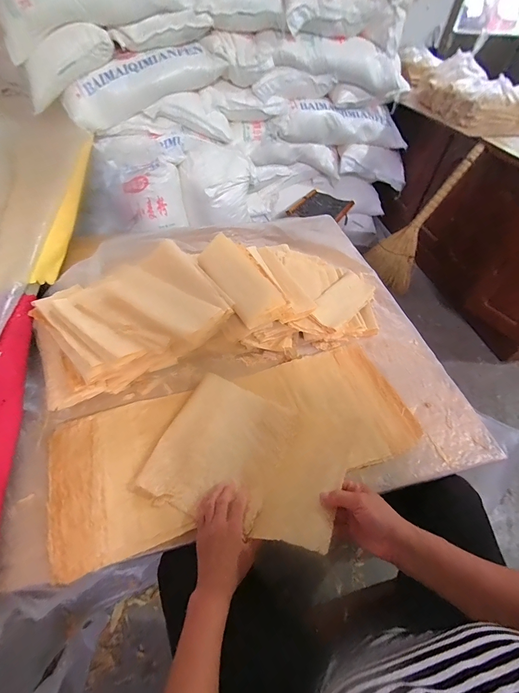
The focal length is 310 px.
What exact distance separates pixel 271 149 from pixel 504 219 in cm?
120.5

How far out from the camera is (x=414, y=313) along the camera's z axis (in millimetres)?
1760

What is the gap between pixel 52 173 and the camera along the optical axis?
158.9cm

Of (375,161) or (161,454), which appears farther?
(375,161)

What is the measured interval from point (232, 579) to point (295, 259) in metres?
0.779

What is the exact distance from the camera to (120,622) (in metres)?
0.837

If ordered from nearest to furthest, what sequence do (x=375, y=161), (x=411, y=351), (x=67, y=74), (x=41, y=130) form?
1. (x=411, y=351)
2. (x=67, y=74)
3. (x=41, y=130)
4. (x=375, y=161)

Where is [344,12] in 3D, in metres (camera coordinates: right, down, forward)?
(0.372, -1.453, 1.346)

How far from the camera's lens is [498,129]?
147.4cm

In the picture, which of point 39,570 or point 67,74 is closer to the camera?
point 39,570

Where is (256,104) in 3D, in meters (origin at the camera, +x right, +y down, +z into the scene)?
(-0.016, -1.216, 1.555)

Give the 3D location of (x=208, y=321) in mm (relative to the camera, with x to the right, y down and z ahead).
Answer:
(-111, -54, 669)

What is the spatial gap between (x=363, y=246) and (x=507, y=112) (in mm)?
839

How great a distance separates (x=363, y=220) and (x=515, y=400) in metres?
1.376

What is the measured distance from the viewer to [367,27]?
1398mm

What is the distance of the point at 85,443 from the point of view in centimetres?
59.8

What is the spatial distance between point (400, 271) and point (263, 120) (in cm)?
107.9

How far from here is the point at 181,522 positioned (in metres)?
0.540

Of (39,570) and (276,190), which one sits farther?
(276,190)

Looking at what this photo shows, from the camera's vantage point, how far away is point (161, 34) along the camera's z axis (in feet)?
4.194

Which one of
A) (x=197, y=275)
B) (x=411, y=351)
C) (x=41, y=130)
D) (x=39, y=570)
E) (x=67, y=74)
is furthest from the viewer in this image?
(x=41, y=130)

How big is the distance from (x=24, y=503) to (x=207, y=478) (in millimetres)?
319

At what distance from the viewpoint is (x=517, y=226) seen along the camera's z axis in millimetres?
1337
